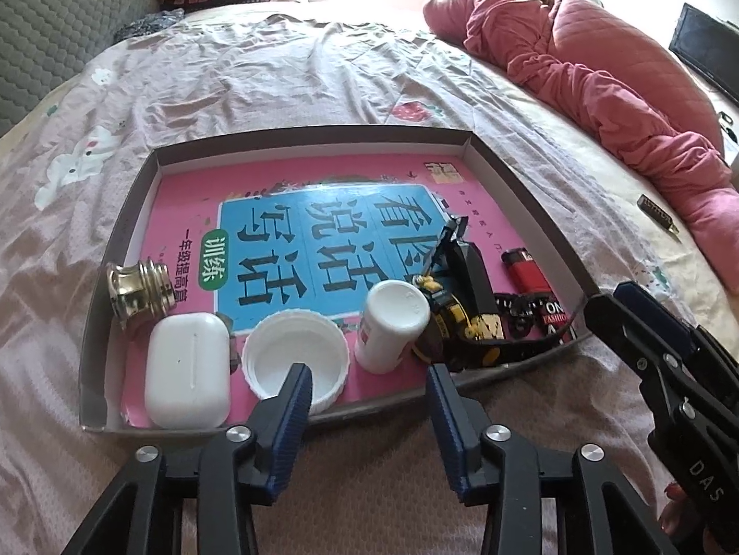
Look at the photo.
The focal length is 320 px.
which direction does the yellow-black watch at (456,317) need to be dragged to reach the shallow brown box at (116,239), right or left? left
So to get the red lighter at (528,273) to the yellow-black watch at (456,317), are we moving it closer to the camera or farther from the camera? closer
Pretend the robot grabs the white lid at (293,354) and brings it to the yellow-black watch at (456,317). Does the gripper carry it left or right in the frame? right
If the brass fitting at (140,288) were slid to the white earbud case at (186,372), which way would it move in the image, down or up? down
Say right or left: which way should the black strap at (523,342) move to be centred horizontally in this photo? left
